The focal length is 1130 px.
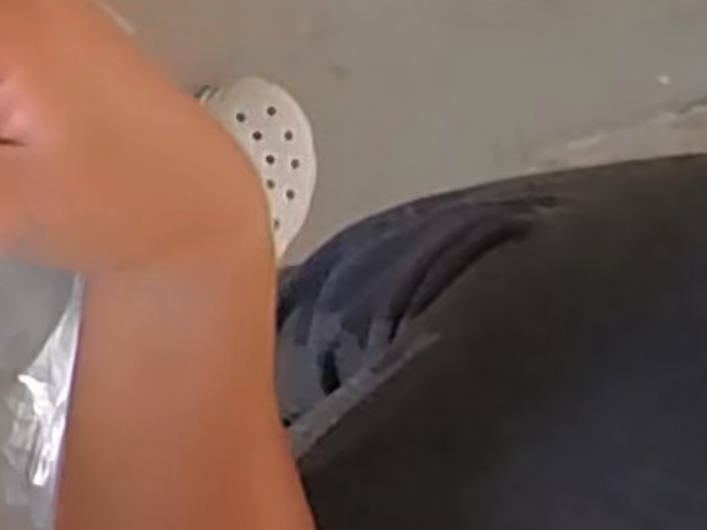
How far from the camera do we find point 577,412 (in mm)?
420

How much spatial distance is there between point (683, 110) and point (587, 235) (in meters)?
0.547

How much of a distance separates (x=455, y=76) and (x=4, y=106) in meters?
0.681

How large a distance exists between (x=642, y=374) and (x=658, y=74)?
0.572 metres

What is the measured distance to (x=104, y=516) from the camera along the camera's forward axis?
0.367 meters

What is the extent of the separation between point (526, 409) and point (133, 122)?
219mm

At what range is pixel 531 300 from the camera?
1.432ft

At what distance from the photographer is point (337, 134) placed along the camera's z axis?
819 millimetres

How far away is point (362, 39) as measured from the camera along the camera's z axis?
2.738 feet

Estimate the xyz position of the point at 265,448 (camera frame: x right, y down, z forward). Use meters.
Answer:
(-0.029, 0.057, 0.367)

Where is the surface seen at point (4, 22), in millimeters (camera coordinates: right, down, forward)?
(-71, -50, 220)

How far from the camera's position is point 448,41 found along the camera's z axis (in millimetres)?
879

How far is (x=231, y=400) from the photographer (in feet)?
1.119

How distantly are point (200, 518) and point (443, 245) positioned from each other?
0.565 feet

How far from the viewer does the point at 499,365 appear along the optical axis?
1.425ft

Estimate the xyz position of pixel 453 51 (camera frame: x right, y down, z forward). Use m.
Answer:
(0.071, -0.161, 0.883)

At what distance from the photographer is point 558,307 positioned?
0.431 metres

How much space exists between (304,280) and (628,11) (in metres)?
0.463
